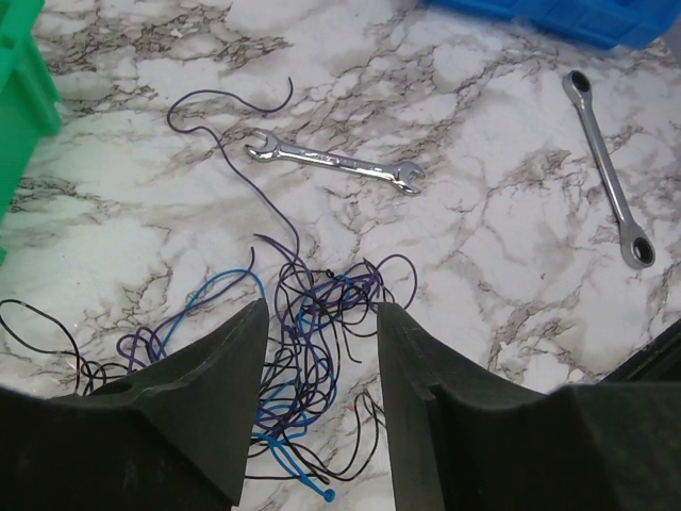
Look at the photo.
Find: distance between gripper tips and the wrench at (636,249). (in cm) Return JSON.
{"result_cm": 42.5}
Looking down the gripper's axis, how far ahead of the tips is the green plastic bin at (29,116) (cm)? Return JSON.
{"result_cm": 13.4}
left or right to line up w/ the green plastic bin? Return JSON.
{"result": "left"}
